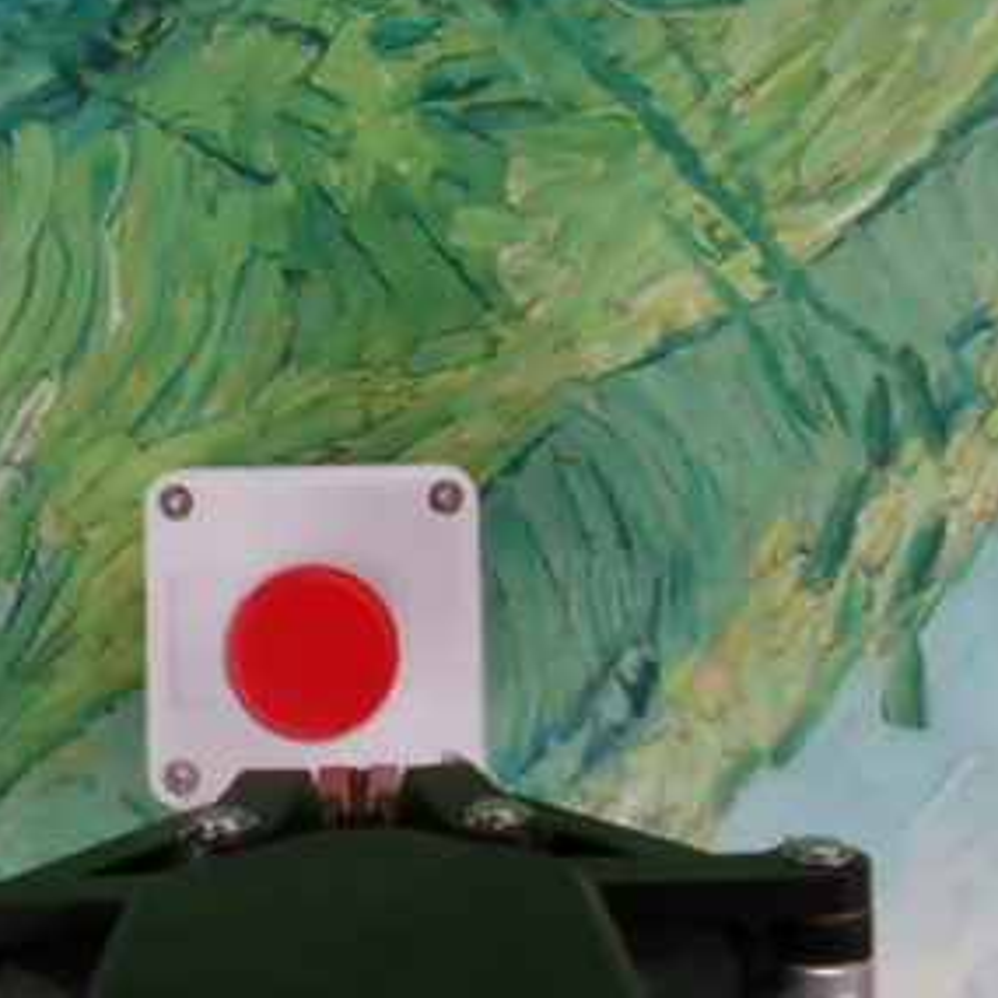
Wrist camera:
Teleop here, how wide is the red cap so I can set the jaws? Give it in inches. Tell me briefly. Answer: Looks like 1.4 inches.
